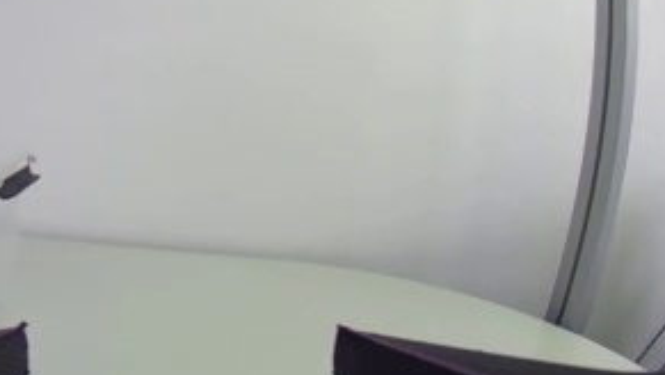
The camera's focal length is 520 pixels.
Query: Where along the depth axis is point (542, 339), counting from the camera? (Unit: cm)
Result: 63.9 cm
Query: Where along the depth axis is point (321, 78), counting from the camera? (Unit: cm)
Result: 79.3 cm
Query: Where along the depth axis is point (167, 225), counting from the camera? (Unit: cm)
Result: 77.4 cm
Query: Where along the depth axis is point (35, 268), counting from the camera? (Unit: cm)
Result: 59.1 cm
Query: Where along the depth axis is point (295, 161), counting from the camera? (Unit: cm)
Result: 80.7 cm
Query: Where along the depth axis is point (364, 44), counting from the camera? (Unit: cm)
Result: 80.0 cm
Query: depth of point (531, 56)
(Unit: cm)
Result: 88.1 cm
Query: what's the real distance point (35, 268) to point (321, 78)
(Unit: cm)
Result: 50.1 cm
